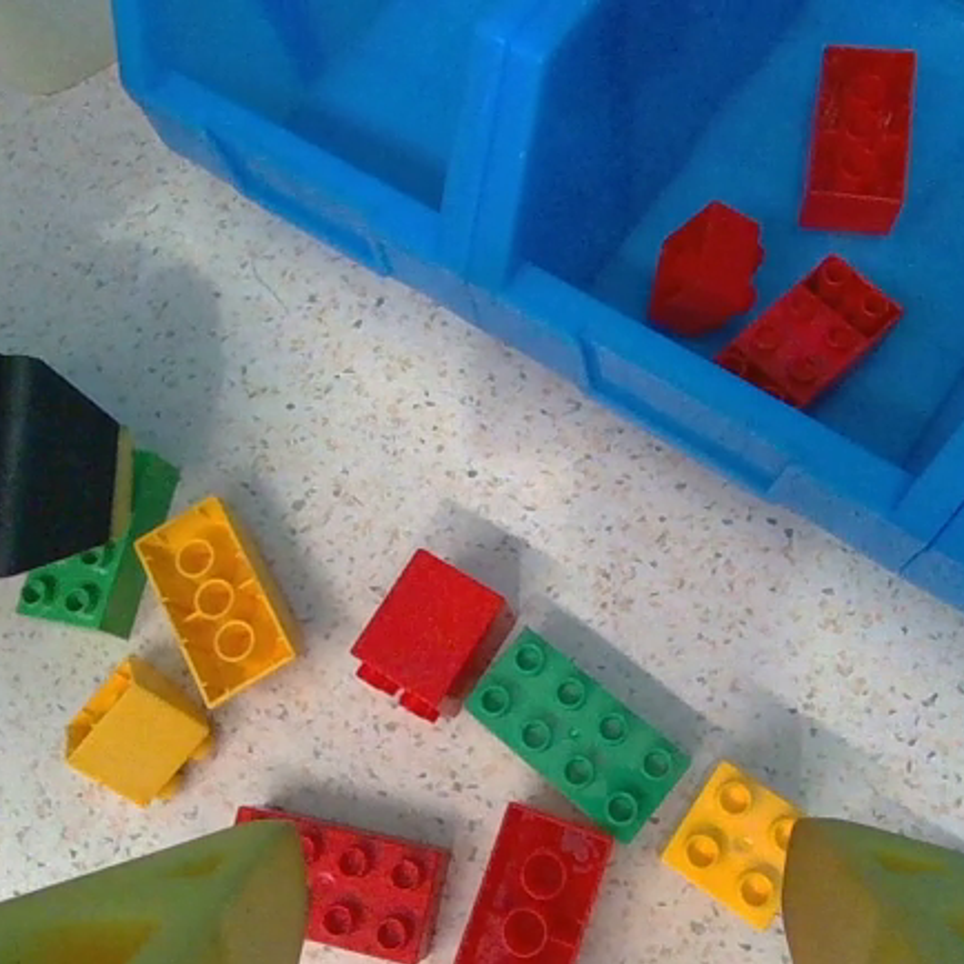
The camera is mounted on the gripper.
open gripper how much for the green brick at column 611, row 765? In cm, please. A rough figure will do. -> approx. 3 cm
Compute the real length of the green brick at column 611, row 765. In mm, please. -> approx. 62 mm
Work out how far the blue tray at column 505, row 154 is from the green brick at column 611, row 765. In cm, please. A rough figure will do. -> approx. 17 cm
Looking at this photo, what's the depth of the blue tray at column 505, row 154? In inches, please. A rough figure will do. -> approx. 9 in
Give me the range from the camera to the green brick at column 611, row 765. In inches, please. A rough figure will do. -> approx. 10 in
